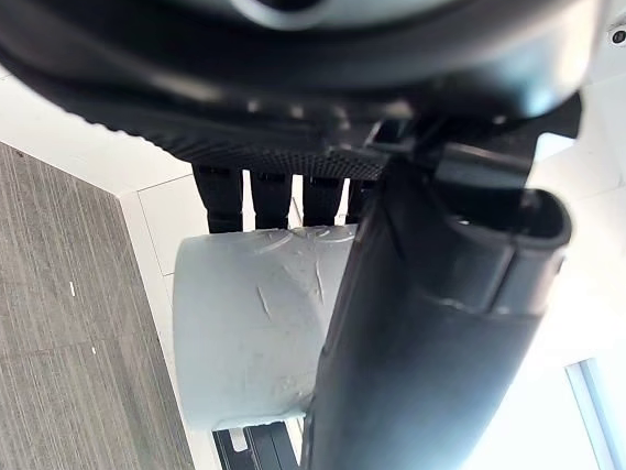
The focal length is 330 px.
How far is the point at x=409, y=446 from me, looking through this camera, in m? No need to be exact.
0.06 m, roughly.

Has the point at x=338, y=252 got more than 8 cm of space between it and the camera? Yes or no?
Yes

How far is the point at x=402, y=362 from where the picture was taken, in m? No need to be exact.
Its depth is about 0.05 m.

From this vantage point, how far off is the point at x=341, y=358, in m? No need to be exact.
It's roughly 0.06 m from the lens.

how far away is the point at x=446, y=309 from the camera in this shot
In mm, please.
The camera is 47 mm from the point at x=446, y=309.

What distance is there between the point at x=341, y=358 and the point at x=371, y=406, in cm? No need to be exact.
It comes to 1 cm.

